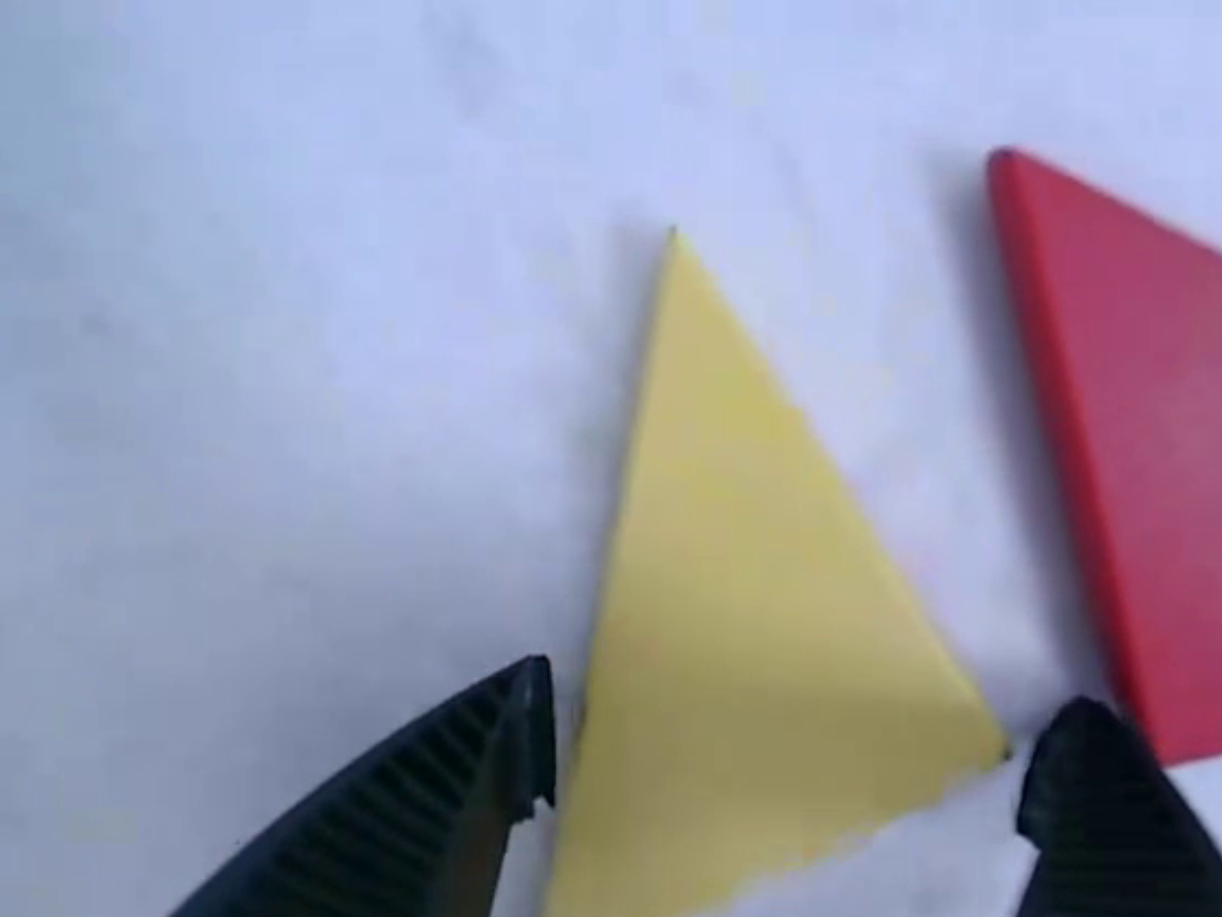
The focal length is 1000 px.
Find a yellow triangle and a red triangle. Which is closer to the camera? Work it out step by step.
Yellow triangle: at (779, 704), depth ≈ 12.5 cm
Red triangle: at (1159, 341), depth ≈ 10.1 cm
Depths: 10.1 < 12.5
Closer: red triangle
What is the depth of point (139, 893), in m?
0.160
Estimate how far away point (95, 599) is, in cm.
14.2
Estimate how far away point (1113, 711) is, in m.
0.120
